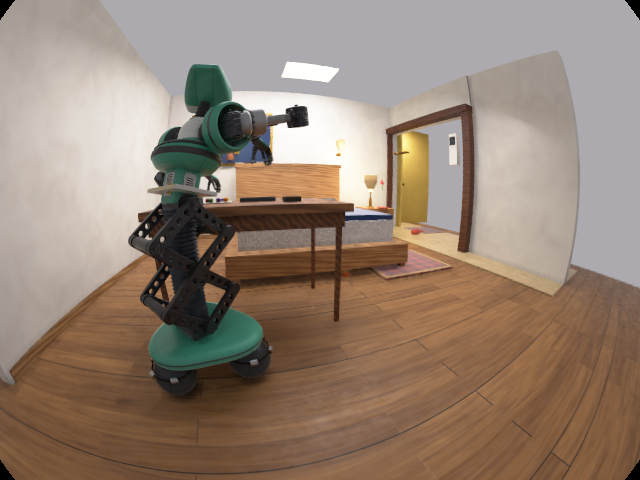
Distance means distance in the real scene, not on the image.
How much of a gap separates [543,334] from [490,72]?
11.108 ft

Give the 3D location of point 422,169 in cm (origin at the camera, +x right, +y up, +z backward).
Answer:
(300.6, 206.8, -620.4)

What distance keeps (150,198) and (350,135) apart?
3.937 meters

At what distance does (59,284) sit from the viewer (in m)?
0.942

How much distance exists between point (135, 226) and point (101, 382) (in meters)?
2.414

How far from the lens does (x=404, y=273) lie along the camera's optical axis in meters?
2.298

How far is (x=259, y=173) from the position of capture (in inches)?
152.96

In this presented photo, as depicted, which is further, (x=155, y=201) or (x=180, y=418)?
(x=155, y=201)

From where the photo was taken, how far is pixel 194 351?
0.757 m

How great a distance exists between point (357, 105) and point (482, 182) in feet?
10.032

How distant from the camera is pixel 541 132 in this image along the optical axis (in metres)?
1.684

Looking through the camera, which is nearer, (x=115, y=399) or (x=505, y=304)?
(x=115, y=399)

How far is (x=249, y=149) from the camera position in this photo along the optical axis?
3.947m

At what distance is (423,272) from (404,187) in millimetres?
4381

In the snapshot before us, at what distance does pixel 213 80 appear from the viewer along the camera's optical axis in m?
0.698

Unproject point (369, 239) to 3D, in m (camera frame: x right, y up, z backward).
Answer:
(0.533, 0.005, -2.480)

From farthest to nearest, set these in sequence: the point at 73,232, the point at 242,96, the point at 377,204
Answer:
the point at 377,204 > the point at 242,96 > the point at 73,232

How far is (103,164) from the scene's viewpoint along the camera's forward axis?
1585mm

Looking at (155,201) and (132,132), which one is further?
(155,201)

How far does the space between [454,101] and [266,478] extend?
453.7 cm

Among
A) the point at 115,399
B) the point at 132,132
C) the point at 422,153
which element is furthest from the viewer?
the point at 422,153

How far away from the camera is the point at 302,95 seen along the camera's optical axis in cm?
404.1

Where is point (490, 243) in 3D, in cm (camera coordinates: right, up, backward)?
(242.0, -5.0, -271.1)
